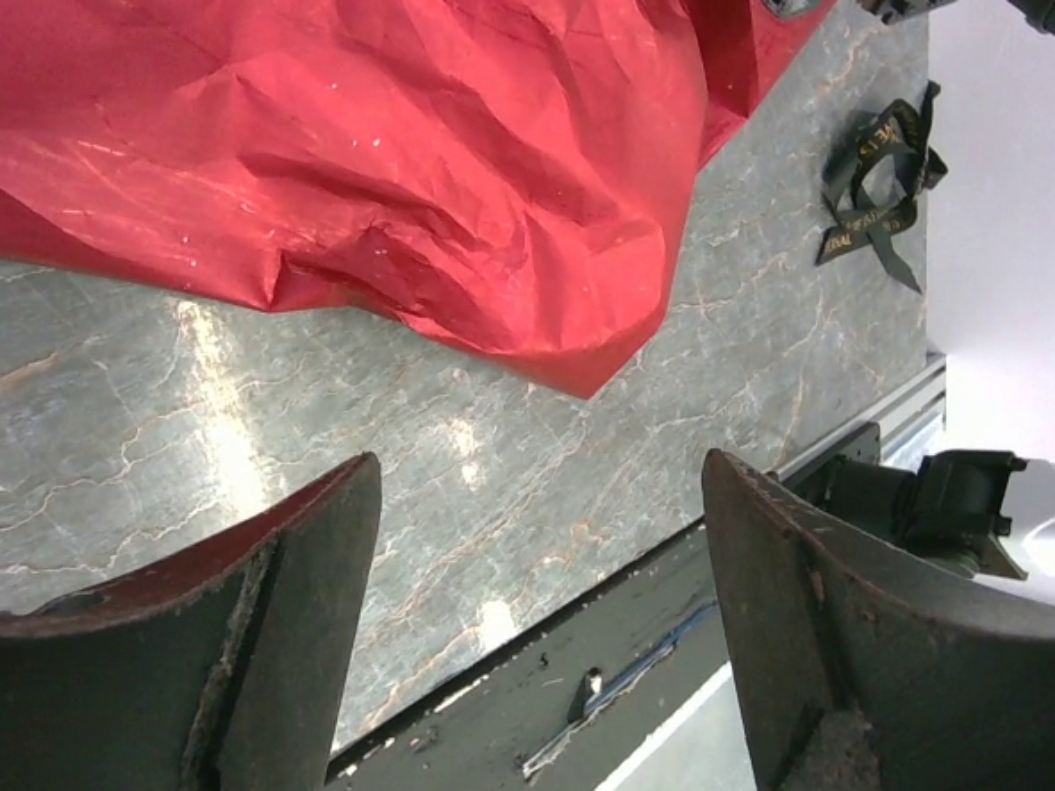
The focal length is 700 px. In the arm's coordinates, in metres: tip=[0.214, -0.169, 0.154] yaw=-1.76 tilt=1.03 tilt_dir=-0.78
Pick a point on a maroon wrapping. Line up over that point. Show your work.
Maroon wrapping: pixel (452, 138)
Where the gripper would land: (269, 399)
Gap right in the image ≈ 0.042 m
Gap up in the image ≈ 0.089 m
Image right, in the arm's axes = (cos(yaw), sin(yaw)) = (cos(-1.76), sin(-1.76)) = (-0.188, -0.982)
Image up, in the arm's axes = (-sin(yaw), cos(yaw)) = (0.982, -0.188)
Move = gap right × image right + gap up × image up = 0.042 × (-0.188, -0.982) + 0.089 × (0.982, -0.188) = (0.080, -0.058) m
New position = tip + move = (0.214, -0.169) + (0.080, -0.058) = (0.294, -0.227) m
Distance to move = √(0.080² + (-0.058)²) = 0.099 m
Lined up before the move (within 0.02 m)? 0.099 ≥ 0.02, so no
